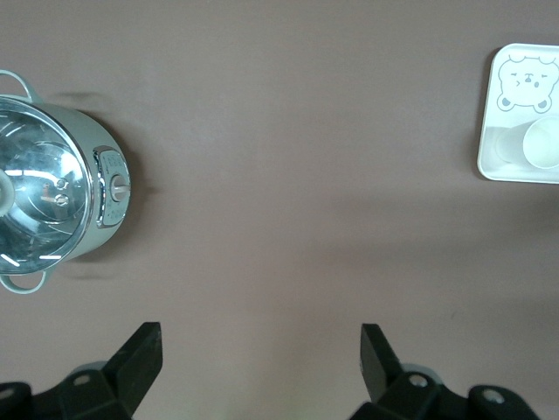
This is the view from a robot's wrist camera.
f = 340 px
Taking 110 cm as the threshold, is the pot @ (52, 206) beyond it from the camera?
Nope.
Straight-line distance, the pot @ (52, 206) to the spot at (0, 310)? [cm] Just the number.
25.1
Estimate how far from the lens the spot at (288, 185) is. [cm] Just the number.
59.0
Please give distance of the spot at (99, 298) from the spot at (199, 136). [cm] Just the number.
35.3
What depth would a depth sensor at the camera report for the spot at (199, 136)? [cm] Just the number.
57.5
